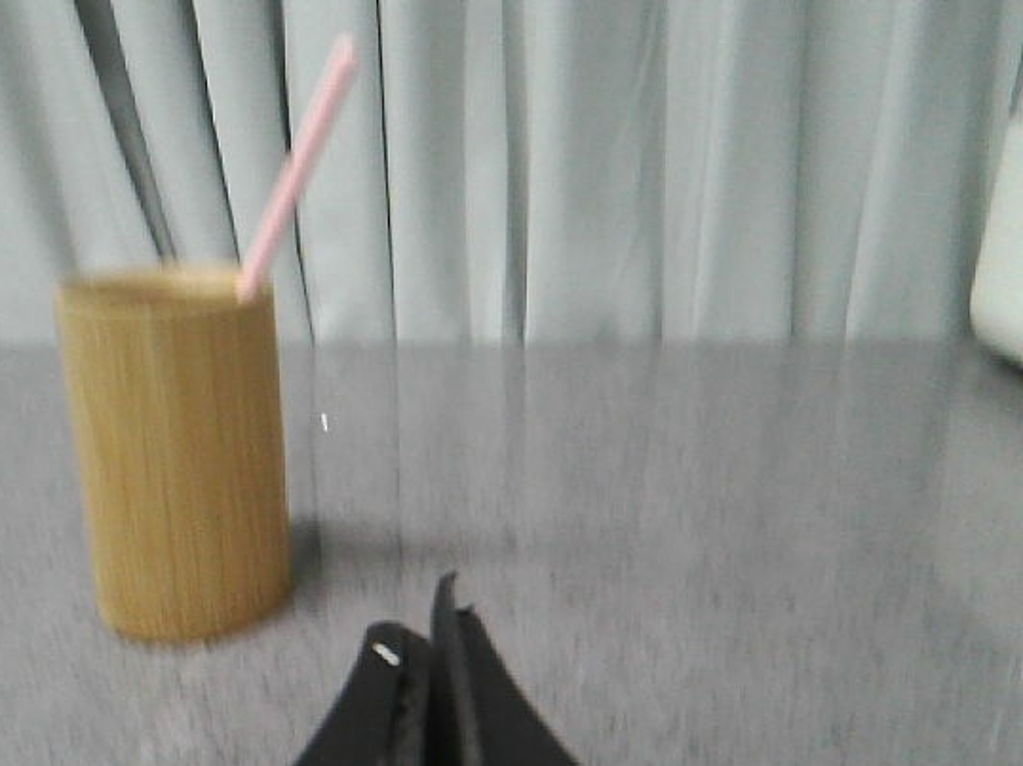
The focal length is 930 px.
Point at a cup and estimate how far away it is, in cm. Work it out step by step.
Location: (172, 360)
Edges: (78, 461), (282, 443)
Span in the image = √((282 − 78)² + (461 − 443)²) = 205 px
Real span ≈ 7.7 cm
Depth = focal length × real span ÷ span in the image = 930 × 7.7 ÷ 205 = 34.9 cm
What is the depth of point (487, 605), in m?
0.388
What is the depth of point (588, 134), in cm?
71.9
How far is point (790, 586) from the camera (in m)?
0.395
